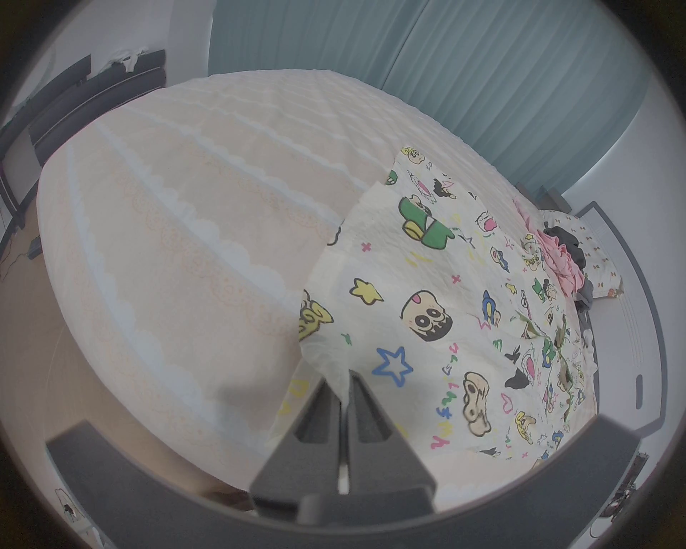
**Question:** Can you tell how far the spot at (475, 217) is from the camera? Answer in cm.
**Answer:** 26.0 centimeters.

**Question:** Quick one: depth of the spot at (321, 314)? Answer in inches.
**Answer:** 4.2 inches.

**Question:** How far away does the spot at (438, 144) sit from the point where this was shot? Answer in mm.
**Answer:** 463 millimeters.

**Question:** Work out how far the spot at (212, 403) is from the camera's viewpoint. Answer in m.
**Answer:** 0.073 meters.

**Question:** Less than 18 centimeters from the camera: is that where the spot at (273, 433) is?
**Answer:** Yes.

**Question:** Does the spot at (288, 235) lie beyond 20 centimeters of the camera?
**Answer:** No.

